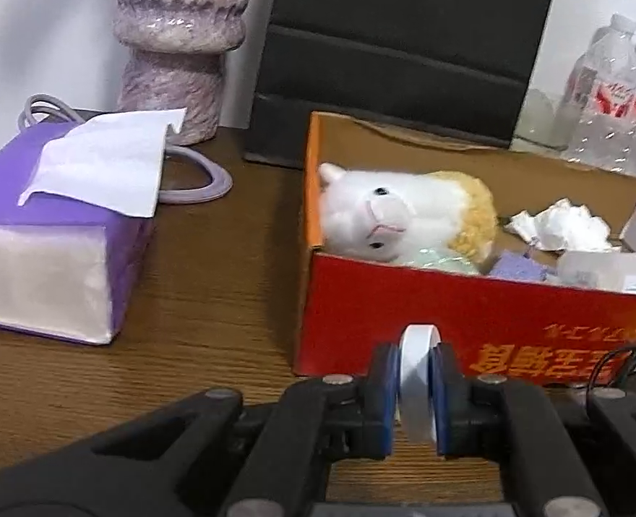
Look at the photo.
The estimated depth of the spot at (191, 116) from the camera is 19.6 inches.
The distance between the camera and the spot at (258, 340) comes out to 11.2 inches.
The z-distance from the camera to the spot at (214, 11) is 17.4 inches.
